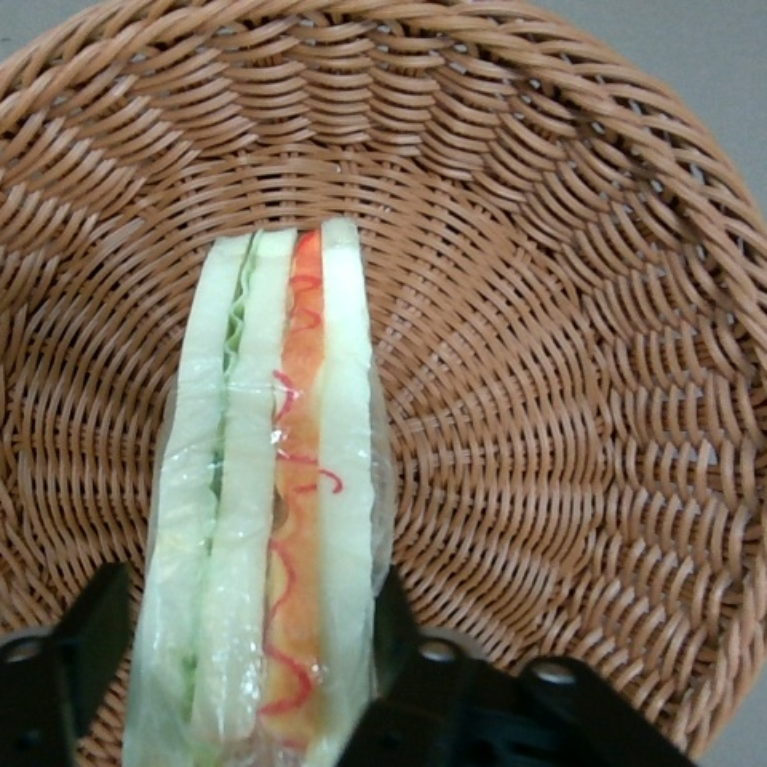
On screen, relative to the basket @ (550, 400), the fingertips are lower.
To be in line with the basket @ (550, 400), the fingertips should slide 4 inches to the right.
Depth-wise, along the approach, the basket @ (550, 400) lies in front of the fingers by 2 inches.
